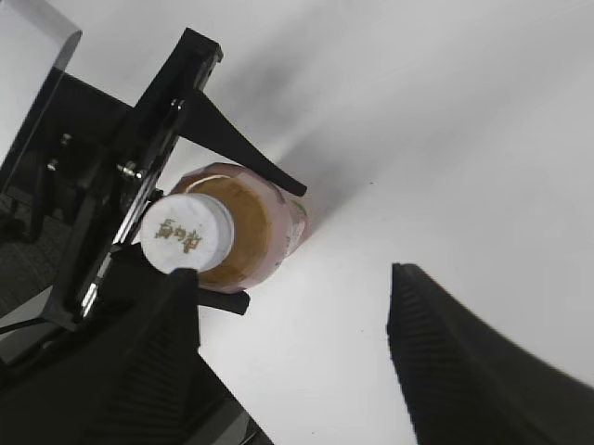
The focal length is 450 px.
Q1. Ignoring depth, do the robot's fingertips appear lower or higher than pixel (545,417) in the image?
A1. higher

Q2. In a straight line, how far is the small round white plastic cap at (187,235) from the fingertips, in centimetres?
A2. 6.2

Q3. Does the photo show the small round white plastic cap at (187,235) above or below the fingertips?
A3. above

